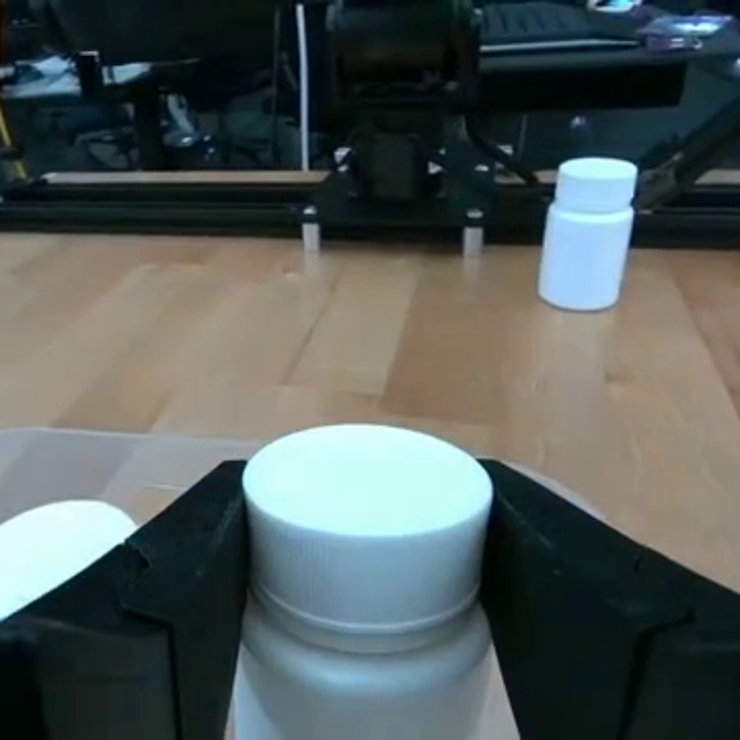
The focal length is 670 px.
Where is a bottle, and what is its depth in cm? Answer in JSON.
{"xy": [364, 640], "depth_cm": 8.7}
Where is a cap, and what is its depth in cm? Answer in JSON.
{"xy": [364, 494], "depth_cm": 9.2}
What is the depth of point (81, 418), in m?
0.301
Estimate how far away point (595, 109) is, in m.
0.730
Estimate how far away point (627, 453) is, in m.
0.251
